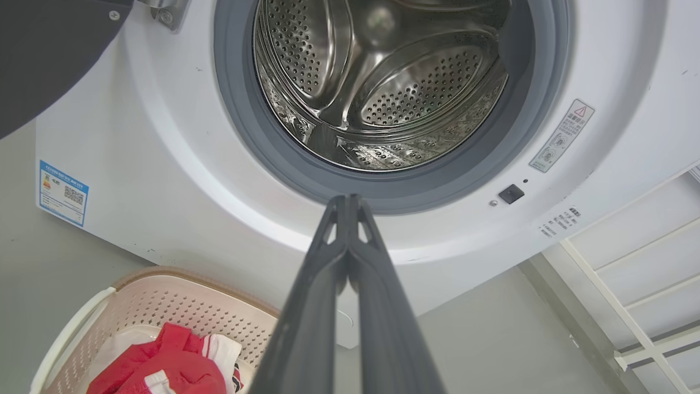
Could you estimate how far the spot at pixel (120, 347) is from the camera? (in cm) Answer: 42.8 cm
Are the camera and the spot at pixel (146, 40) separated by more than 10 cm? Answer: yep
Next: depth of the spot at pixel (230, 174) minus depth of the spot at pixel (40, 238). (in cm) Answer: -6.1 cm
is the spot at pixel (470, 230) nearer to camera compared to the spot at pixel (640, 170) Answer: nope
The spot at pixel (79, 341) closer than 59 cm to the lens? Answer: yep
